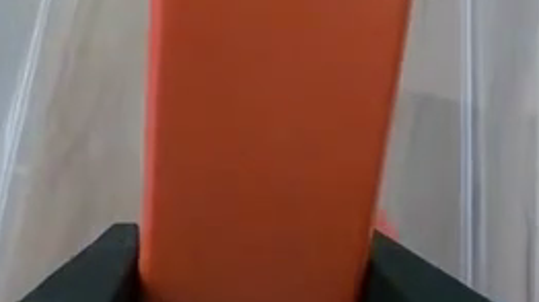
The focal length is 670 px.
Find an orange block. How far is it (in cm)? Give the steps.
Position in the image: (280, 23)
Edge pixels: (144, 171), (378, 185)
Apparent size = √((378 - 144)² + (185 - 171)²) = 234 px
True size ≈ 2.9 cm
Distance = focal length · true size / apparent size = 670 · 2.9 / 234 = 8.3 cm
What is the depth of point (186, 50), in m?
0.08
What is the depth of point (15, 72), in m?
0.17
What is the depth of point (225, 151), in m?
0.08
